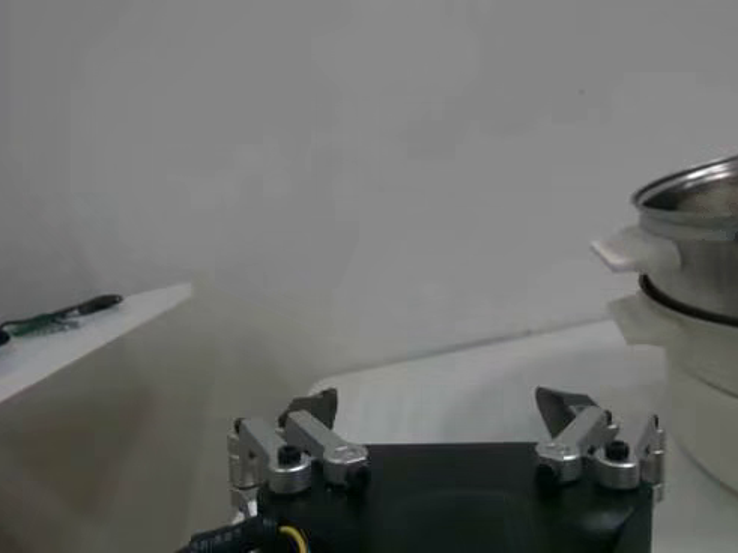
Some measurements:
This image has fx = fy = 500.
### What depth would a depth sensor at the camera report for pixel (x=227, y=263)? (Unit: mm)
Pixel (x=227, y=263) is at a depth of 792 mm.

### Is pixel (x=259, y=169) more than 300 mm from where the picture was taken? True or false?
true

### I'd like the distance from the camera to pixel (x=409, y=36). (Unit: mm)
Pixel (x=409, y=36) lies at roughly 661 mm from the camera.

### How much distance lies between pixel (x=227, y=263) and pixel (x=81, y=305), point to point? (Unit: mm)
Between pixel (x=227, y=263) and pixel (x=81, y=305), the distance is 207 mm.

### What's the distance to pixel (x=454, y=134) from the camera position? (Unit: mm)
The depth of pixel (x=454, y=134) is 681 mm.

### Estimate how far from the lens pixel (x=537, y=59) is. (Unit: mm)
Pixel (x=537, y=59) has a depth from the camera of 639 mm.

